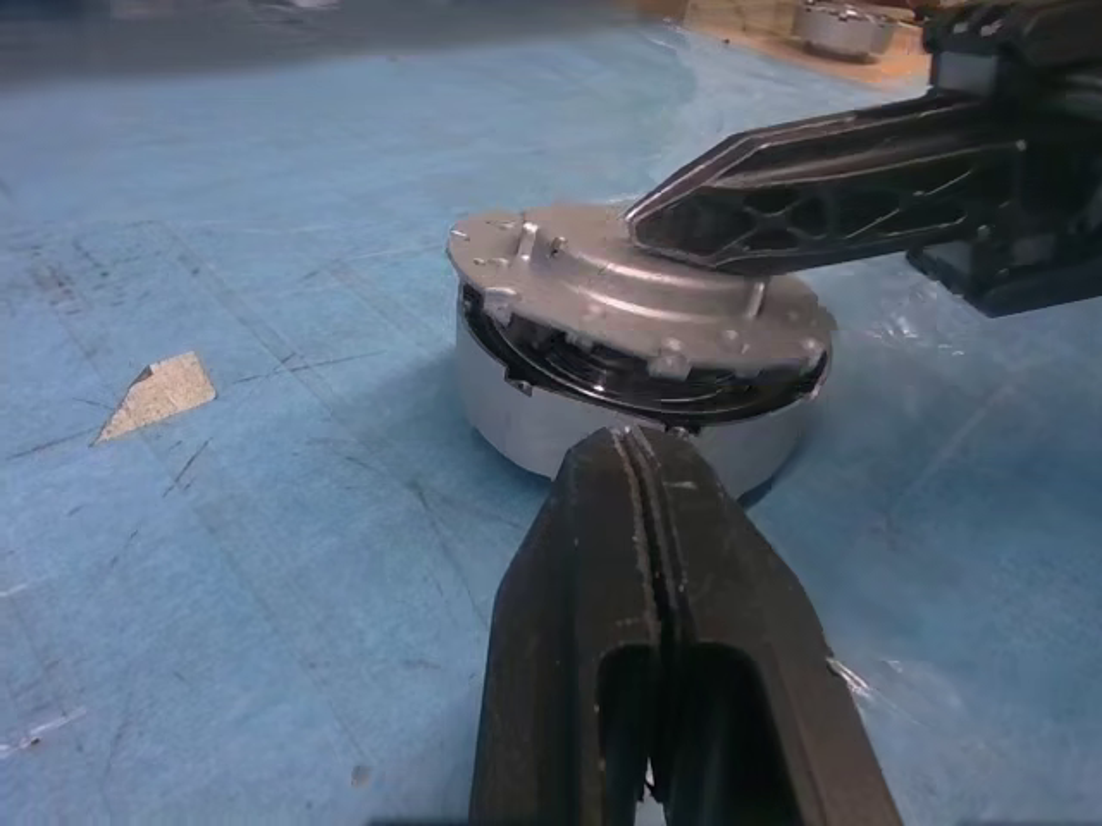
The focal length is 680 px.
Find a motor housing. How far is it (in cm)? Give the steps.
Pixel: (517, 408)
Edges: (455, 326), (830, 366)
Apparent size = √((830 - 455)² + (366 - 326)²) = 377 px
Physical size ≈ 8.9 cm
Depth = focal length × physical size / apparent size = 680 × 8.9 / 377 = 16.1 cm
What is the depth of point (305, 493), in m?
0.16
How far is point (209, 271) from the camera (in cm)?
22.8
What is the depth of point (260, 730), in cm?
11.3
